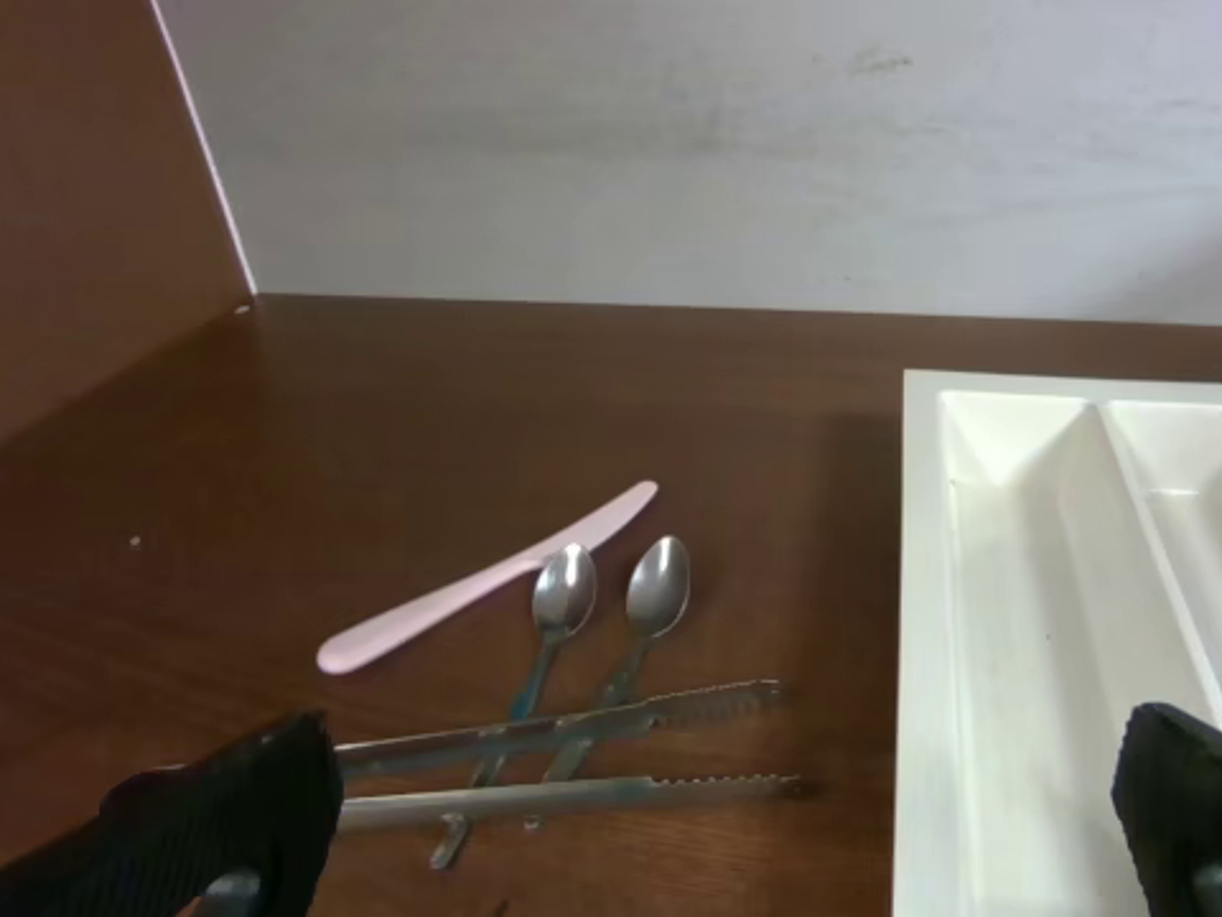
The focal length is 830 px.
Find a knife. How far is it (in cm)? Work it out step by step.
Pixel: (365, 640)
Endpoints: (319, 666), (651, 498)
Span in pixels = √((651 - 319)² + (666 - 498)²) = 372 px
Physical span ≈ 16.6 cm
Depth = focal length × physical span / span in pixels = 830 × 16.6 / 372 = 37.0 cm
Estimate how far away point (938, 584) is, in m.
0.296
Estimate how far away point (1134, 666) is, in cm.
30.3
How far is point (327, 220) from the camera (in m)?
0.652
